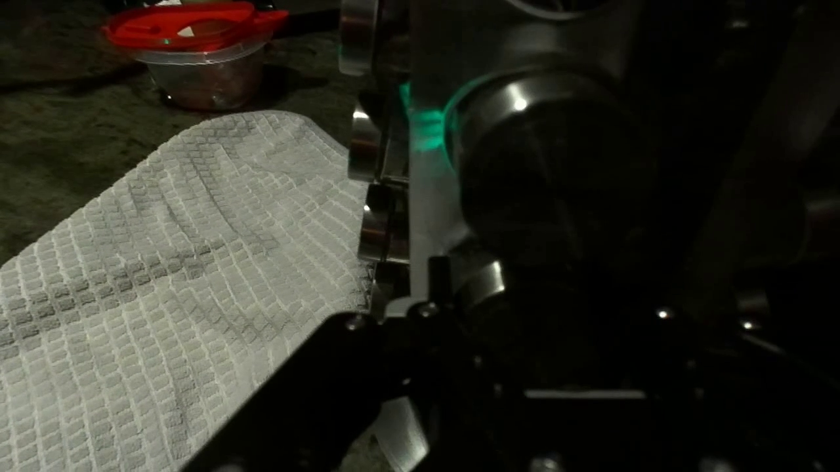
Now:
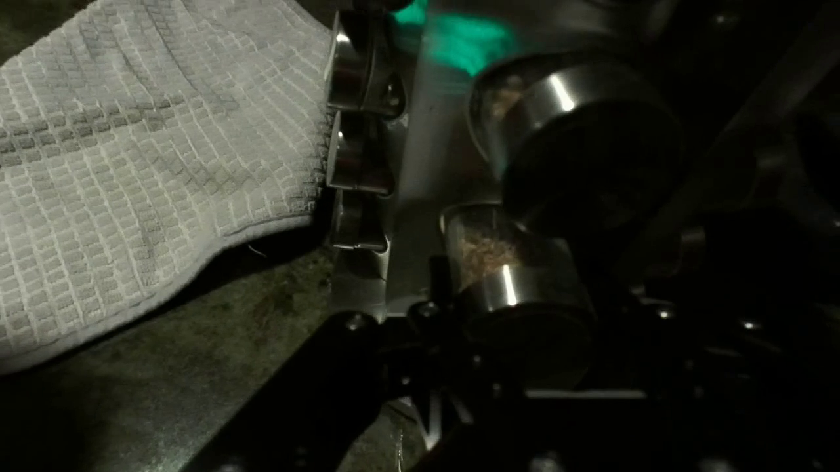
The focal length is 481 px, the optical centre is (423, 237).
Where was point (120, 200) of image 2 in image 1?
[155, 357]
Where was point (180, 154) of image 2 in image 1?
[219, 301]
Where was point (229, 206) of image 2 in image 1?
[268, 356]
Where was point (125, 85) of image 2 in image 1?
[168, 235]
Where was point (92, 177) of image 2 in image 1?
[129, 334]
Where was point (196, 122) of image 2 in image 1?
[236, 265]
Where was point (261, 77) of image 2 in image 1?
[300, 212]
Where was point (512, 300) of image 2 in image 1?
moved
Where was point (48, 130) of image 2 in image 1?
[89, 288]
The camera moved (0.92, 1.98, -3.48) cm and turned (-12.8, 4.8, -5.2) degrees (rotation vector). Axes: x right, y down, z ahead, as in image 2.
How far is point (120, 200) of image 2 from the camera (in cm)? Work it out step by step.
Same point in image 1: (155, 357)
Lens distortion: small
Without the rotation = (155, 357) rotated by (12.8, -4.8, 5.2) degrees = (102, 224)
Disparity in y = 224 − 200 = 24 px
Pixels from centre = 224 − 237 = -13 px
Depth = (focal length × move down − pixels from centre × move ahead) ÷ disparity = (481 × 1.98 − (-13) × (-3.48)) ÷ 24 = (952.38 − 45.24) ÷ 24 = 907.14 ÷ 24 = 37.8 cm
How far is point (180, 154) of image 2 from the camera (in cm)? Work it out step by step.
Same point in image 1: (219, 301)
Lens distortion: small
Without the rotation = (219, 301) rotated by (12.8, -4.8, 5.2) degrees = (169, 172)
Disparity in y = 172 − 154 = 18 px
Pixels from centre = 172 − 237 = -65 px
Depth = (focal length × move down − pixels from centre × move ahead) ÷ disparity = (481 × 1.98 − (-65) × (-3.48)) ÷ 18 = (952.38 − 226.2) ÷ 18 = 726.18 ÷ 18 = 40.3 cm
